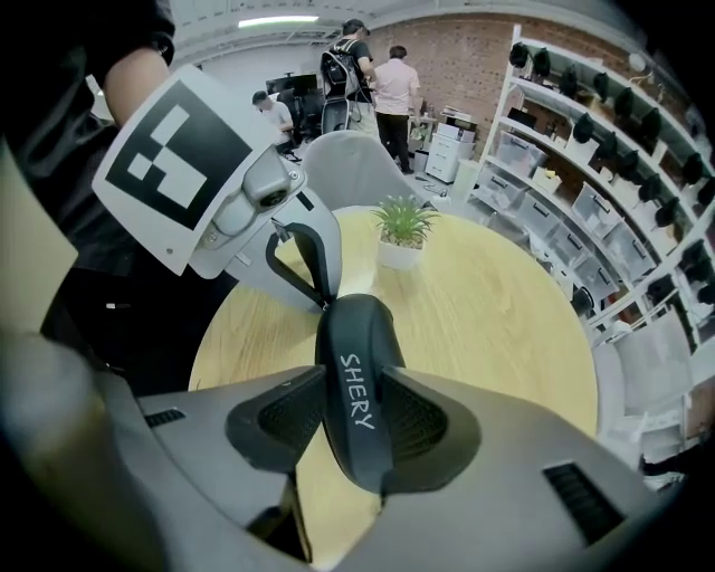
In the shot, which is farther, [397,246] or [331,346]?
[397,246]

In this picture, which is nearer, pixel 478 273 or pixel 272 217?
pixel 272 217

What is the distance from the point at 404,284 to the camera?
0.676 feet

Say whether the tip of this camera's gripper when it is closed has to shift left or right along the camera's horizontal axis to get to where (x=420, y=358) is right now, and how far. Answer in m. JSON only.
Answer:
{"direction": "right", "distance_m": 0.072}

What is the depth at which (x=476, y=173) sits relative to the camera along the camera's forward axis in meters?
1.469

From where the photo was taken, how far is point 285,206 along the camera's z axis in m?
0.106

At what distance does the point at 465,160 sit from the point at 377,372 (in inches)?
106.72

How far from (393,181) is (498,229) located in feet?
5.023

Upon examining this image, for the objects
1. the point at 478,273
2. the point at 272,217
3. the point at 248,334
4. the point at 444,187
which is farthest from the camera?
the point at 444,187

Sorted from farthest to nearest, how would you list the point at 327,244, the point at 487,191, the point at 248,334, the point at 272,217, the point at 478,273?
the point at 487,191 → the point at 478,273 → the point at 248,334 → the point at 327,244 → the point at 272,217

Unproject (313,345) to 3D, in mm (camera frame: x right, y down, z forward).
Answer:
(-42, 61, 161)

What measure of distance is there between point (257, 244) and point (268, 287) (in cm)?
3.5

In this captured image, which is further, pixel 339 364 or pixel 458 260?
pixel 458 260

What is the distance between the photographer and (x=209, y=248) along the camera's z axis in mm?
87

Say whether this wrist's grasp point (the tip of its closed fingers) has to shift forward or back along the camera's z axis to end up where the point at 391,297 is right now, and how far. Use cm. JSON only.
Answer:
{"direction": "forward", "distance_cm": 8.9}

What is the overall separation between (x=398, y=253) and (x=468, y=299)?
11.0cm

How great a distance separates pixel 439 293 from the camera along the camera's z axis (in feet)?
0.649

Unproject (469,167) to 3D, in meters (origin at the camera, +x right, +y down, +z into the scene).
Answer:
(1.377, -1.420, 1.563)

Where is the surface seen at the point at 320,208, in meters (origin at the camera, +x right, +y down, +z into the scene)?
(-0.027, -0.058, 0.121)

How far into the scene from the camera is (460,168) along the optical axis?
166.8 centimetres

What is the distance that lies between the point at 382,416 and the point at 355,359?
40mm

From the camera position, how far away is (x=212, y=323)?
0.578 feet

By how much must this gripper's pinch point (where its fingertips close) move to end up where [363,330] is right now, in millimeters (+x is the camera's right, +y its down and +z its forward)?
(13, -20, 13)

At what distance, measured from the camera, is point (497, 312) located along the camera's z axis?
18.0 centimetres

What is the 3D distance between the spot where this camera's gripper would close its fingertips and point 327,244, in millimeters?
92

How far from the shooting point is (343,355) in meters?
0.112

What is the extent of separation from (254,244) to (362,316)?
9.5 centimetres
